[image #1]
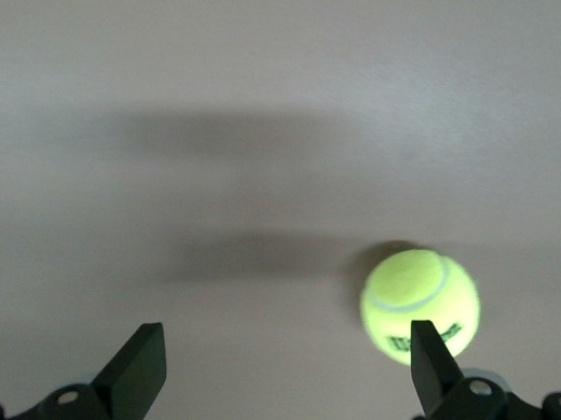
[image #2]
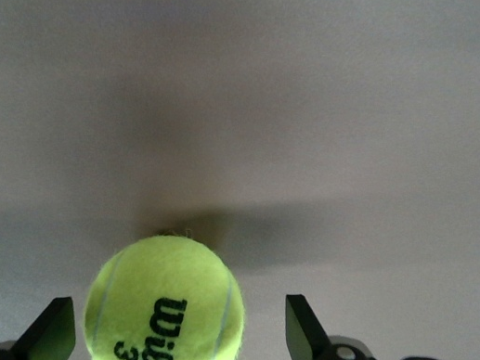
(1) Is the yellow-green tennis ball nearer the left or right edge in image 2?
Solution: Left
